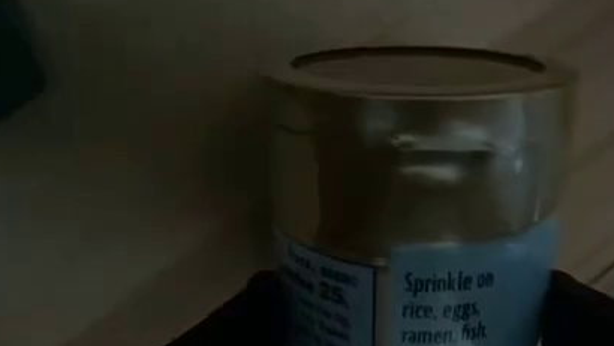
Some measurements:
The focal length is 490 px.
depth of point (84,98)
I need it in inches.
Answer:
3.9in.
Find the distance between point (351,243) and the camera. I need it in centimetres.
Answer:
7.9cm.
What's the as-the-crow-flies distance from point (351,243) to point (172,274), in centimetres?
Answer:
5.3cm.
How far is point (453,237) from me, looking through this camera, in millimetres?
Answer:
76mm.
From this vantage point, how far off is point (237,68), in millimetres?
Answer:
101mm.
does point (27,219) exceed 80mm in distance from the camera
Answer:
Yep.
